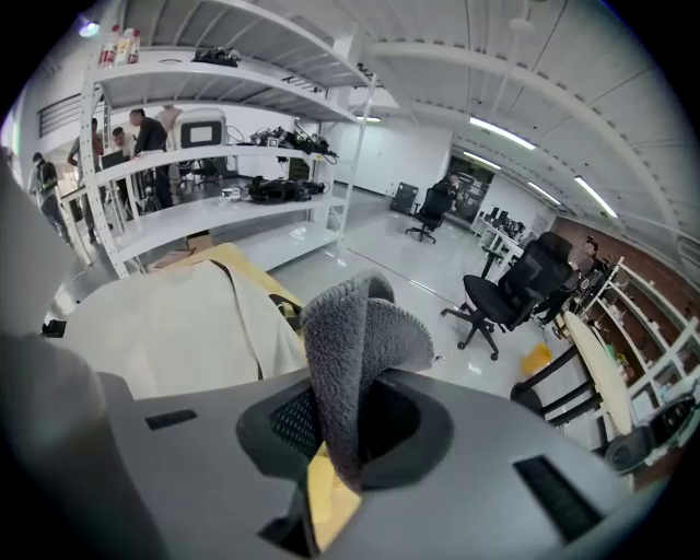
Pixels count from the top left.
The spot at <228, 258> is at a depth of 15 inches.
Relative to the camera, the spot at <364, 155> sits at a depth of 176 inches.
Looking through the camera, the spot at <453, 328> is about 55 inches away.
